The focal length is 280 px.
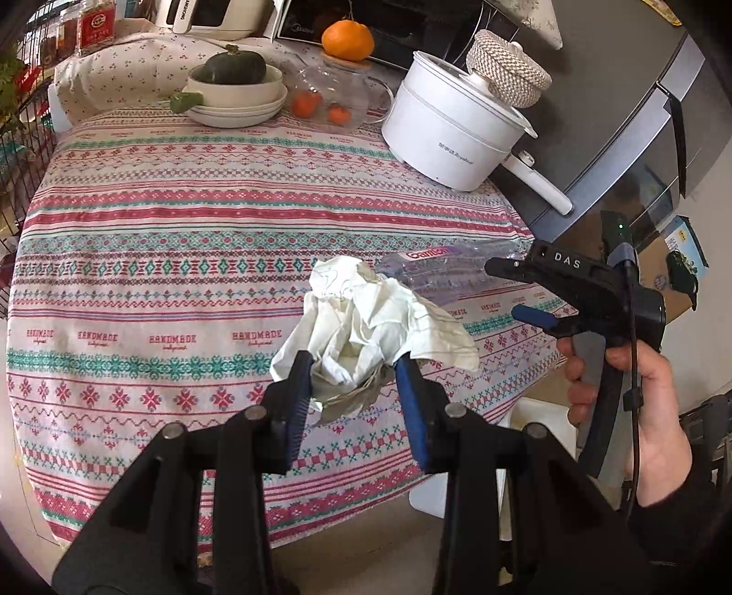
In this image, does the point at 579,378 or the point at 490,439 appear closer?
the point at 490,439

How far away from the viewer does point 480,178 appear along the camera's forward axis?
0.397m

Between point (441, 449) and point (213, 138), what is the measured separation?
15.39 inches

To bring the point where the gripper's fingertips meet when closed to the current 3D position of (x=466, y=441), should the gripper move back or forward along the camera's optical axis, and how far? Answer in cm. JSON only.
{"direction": "back", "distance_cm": 6.8}

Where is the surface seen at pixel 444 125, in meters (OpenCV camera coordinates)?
(0.121, -0.222, 0.319)

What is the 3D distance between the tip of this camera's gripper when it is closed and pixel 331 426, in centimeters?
8.5

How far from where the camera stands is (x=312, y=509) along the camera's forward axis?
0.494ft

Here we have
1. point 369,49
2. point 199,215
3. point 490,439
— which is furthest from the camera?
point 369,49

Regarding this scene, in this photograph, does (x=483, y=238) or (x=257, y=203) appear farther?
(x=483, y=238)

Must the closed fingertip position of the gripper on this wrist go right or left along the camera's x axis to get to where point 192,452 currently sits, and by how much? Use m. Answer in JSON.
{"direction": "left", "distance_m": 0.047}

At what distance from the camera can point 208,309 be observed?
19.5 centimetres

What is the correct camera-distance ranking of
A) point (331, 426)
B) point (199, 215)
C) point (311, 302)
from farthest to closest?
point (199, 215) > point (331, 426) > point (311, 302)

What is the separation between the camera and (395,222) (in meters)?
0.326

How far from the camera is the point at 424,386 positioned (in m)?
0.091

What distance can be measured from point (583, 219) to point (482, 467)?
63.0 centimetres

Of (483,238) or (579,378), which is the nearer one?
(579,378)

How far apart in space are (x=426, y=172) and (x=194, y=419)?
0.414 metres

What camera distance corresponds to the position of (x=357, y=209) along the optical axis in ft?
1.027

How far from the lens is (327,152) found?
0.354m

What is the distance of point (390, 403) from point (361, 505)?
90 millimetres

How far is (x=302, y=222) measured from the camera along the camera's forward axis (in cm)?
27.3

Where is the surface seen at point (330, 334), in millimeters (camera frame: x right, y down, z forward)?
(-11, 21, 131)

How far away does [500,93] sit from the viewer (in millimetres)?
329

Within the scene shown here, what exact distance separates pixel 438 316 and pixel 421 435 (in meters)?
0.061

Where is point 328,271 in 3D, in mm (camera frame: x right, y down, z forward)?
(-14, -10, 154)

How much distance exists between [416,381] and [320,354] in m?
0.050

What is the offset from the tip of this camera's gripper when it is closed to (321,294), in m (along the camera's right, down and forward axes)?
(-0.017, -0.032, 0.018)
